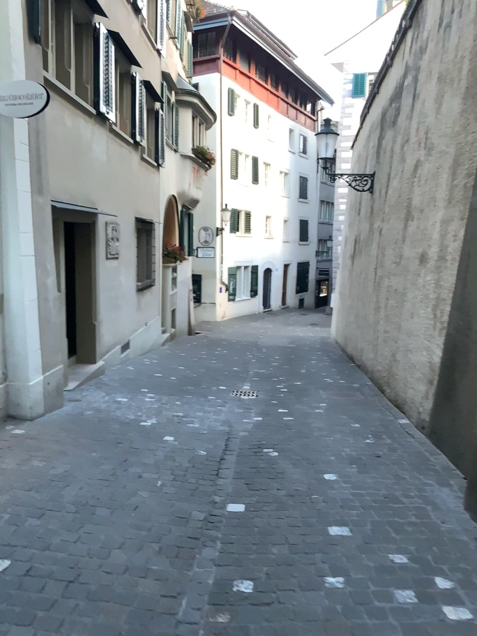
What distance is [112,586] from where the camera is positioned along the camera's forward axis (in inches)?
88.4

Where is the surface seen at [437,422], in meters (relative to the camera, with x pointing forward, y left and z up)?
(4.33, -1.63, -0.91)

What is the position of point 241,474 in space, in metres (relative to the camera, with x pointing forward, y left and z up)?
(3.67, -0.02, -1.13)

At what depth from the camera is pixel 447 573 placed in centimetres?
239

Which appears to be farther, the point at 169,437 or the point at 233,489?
the point at 169,437

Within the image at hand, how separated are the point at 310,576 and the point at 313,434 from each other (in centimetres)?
230

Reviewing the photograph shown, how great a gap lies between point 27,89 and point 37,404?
2.72m

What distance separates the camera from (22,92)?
4.39 meters

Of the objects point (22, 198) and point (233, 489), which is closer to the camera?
point (233, 489)

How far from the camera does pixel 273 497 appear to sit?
3275 mm

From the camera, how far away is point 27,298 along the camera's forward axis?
4.70 m

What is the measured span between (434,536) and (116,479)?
1934 mm

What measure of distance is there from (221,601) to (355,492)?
143 centimetres

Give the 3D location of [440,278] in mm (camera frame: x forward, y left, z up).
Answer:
(4656, -1777, 288)

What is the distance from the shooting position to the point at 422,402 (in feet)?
15.2

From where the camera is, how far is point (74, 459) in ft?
12.3

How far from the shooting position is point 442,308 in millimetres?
4496

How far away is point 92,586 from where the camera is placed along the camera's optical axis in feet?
7.32

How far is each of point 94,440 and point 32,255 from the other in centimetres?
178

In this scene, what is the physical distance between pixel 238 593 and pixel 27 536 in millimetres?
1102
